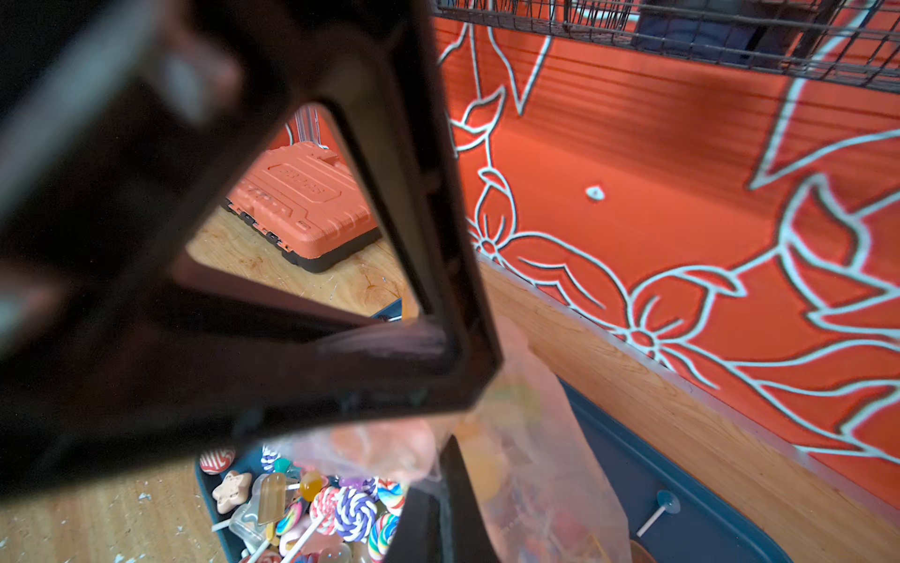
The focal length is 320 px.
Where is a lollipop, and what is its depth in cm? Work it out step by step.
Location: (354, 513)
Endpoints: (336, 513), (376, 515)
Span in the image = sqrt((376 - 336)**2 + (515 - 513)**2) = 40 px
Actual span ~ 2.5 cm
Depth = focal length * actual span / span in the image = 320 * 2.5 / 40 = 20.0 cm
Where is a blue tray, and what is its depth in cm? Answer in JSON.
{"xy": [708, 534], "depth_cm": 23.4}
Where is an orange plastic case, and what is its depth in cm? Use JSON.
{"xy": [298, 198], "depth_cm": 44.4}
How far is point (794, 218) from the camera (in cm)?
27.7
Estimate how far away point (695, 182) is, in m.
0.32
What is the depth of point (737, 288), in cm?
32.5
